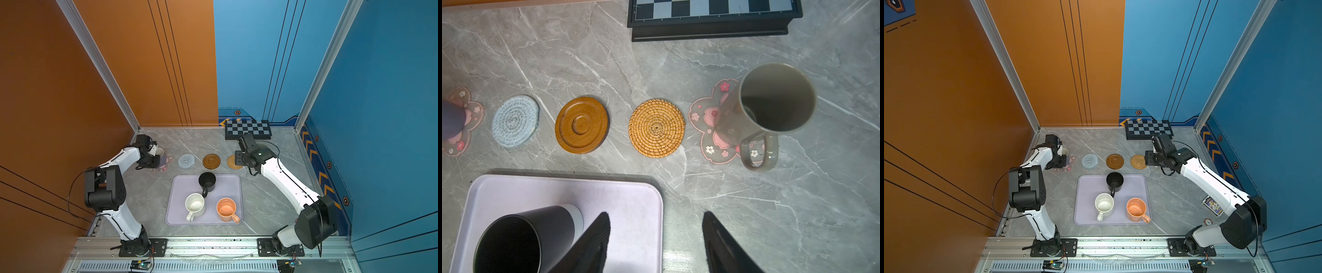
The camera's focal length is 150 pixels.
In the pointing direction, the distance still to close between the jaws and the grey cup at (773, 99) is 15.1 cm.
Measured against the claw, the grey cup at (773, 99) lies right.
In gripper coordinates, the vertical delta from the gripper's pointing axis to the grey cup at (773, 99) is 2.9 cm up.
